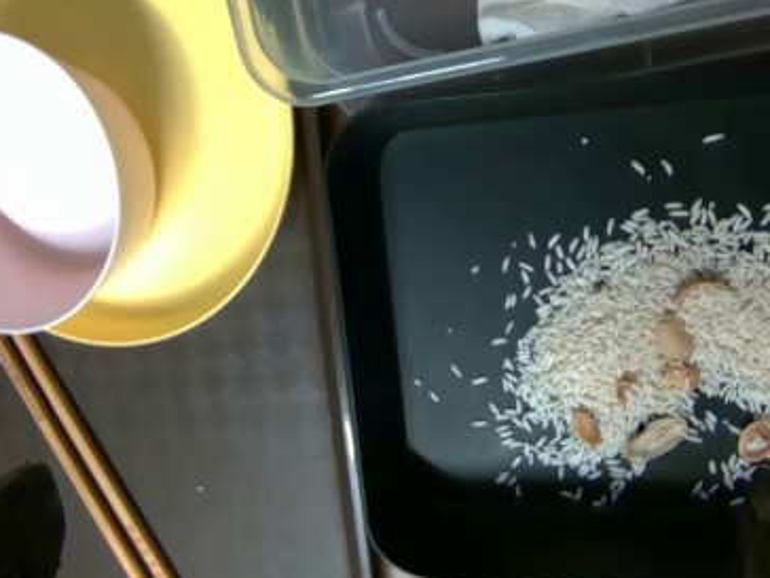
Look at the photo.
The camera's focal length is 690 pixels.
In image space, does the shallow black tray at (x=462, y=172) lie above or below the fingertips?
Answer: In the picture, the shallow black tray at (x=462, y=172) is above the fingertips.
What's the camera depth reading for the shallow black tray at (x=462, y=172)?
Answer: Maybe 10.9 inches.
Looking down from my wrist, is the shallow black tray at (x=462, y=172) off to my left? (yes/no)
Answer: no
